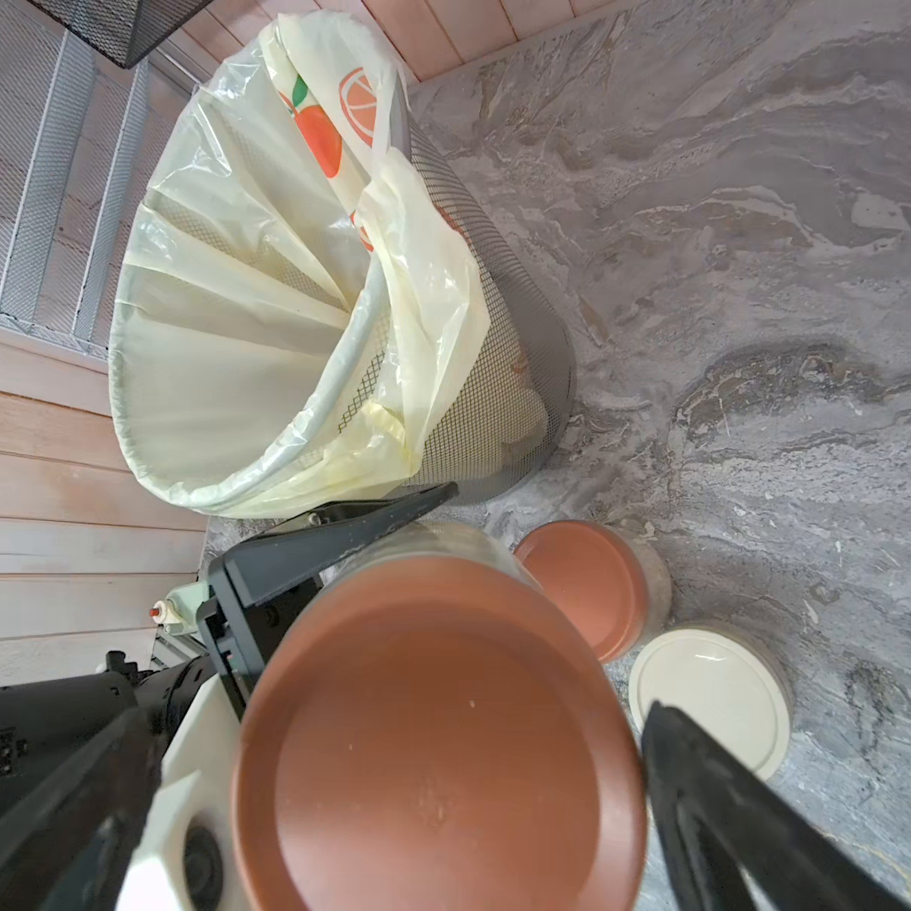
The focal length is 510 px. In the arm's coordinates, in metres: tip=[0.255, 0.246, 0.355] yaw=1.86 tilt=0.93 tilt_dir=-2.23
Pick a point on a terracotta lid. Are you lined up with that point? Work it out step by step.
Terracotta lid: pixel (436, 780)
Going straight down, the gripper lands at: (408, 739)
Offset right in the image ~ 0.006 m
Offset up in the image ~ -0.005 m
Image right, in the arm's axes = (cos(yaw), sin(yaw)) = (cos(1.86), sin(1.86)) = (-0.285, 0.958)
Image up, in the arm's axes = (-sin(yaw), cos(yaw)) = (-0.958, -0.285)
Move = offset right * image right + offset up * image up = 0.006 * (-0.285, 0.958) + (-0.005) * (-0.958, -0.285) = (0.003, 0.007) m
Target = tip + move = (0.255, 0.246) + (0.003, 0.007) = (0.258, 0.253) m
Length of the move = sqrt(0.003**2 + 0.007**2) = 0.008 m
Lined up (within 0.02 m)? 0.008 < 0.02, so yes
